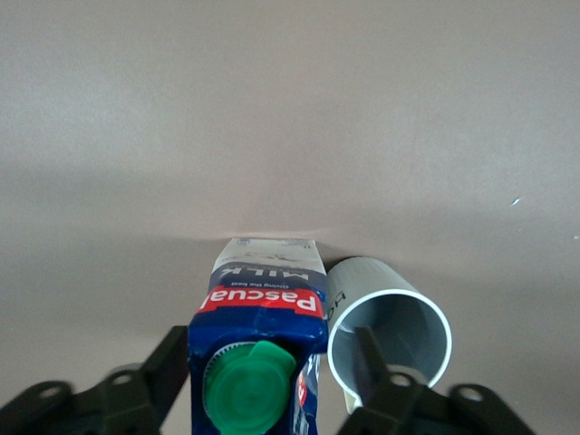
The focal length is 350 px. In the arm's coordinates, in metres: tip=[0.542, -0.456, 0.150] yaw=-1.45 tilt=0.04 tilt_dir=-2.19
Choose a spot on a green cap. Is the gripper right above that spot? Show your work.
Green cap: pixel (246, 387)
Spot straight below the gripper: (270, 354)
Offset right in the picture ≈ -0.008 m
Offset up in the picture ≈ 0.002 m
Picture right, in the arm's axes = (cos(yaw), sin(yaw)) = (cos(-1.45), sin(-1.45)) = (0.121, -0.993)
Picture up, in the arm's axes = (-sin(yaw), cos(yaw)) = (0.993, 0.121)
Move = offset right × picture right + offset up × picture up = -0.008 × (0.121, -0.993) + 0.002 × (0.993, 0.121) = (0.001, 0.008) m
New position = tip + move = (0.542, -0.456) + (0.001, 0.008) = (0.543, -0.448) m
Distance to move = √(0.001² + 0.008²) = 0.008 m
Lined up (within 0.02 m)? 0.008 < 0.02, so yes
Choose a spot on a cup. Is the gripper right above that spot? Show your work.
Cup: pixel (369, 294)
Spot straight below the gripper: (270, 354)
Offset right in the picture ≈ 0.061 m
Offset up in the picture ≈ 0.007 m
Picture right, in the arm's axes = (cos(yaw), sin(yaw)) = (cos(-1.45), sin(-1.45)) = (0.121, -0.993)
Picture up, in the arm's axes = (-sin(yaw), cos(yaw)) = (0.993, 0.121)
Move = offset right × picture right + offset up × picture up = 0.061 × (0.121, -0.993) + 0.007 × (0.993, 0.121) = (0.014, -0.060) m
New position = tip + move = (0.542, -0.456) + (0.014, -0.060) = (0.556, -0.516) m
Distance to move = √(0.014² + (-0.060)²) = 0.062 m
Lined up (within 0.02 m)? 0.062 ≥ 0.02, so no
